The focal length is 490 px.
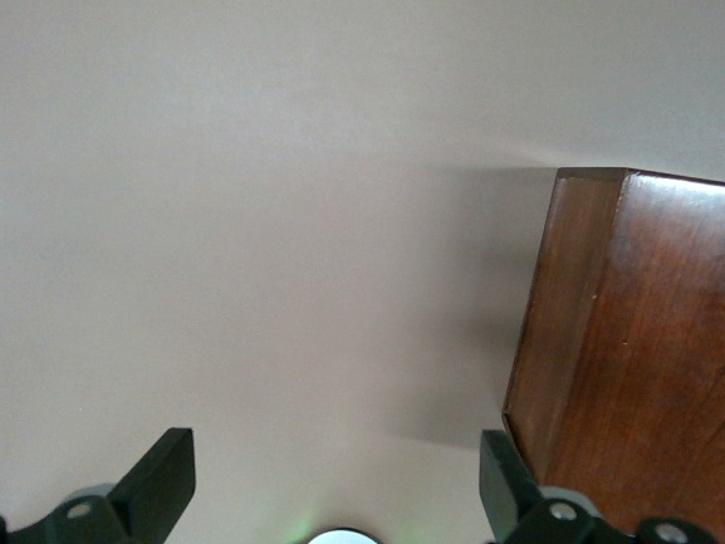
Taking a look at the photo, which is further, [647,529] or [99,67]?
[99,67]

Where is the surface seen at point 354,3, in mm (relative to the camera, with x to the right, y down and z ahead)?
(-9, -331, 596)

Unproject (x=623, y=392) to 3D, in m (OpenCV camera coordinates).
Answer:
(0.240, 0.111, 0.442)

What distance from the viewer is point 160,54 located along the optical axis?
0.637 m

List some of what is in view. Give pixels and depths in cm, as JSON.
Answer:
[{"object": "box", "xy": [646, 368], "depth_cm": 43.5}]

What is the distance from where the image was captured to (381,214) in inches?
25.42

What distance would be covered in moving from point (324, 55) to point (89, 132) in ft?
1.124

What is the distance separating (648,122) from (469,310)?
32.0 centimetres

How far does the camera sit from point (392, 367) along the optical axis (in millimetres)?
688

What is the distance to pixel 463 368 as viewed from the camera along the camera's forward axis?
26.61 inches

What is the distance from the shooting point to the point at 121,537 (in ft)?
0.300

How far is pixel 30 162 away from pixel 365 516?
2.340 feet

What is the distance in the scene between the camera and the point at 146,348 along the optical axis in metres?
0.727

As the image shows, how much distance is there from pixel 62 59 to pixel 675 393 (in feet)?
2.703

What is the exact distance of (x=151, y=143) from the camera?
0.662 m

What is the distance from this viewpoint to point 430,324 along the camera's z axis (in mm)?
668

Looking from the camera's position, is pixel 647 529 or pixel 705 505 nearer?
pixel 647 529

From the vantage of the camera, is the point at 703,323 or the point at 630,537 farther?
the point at 703,323
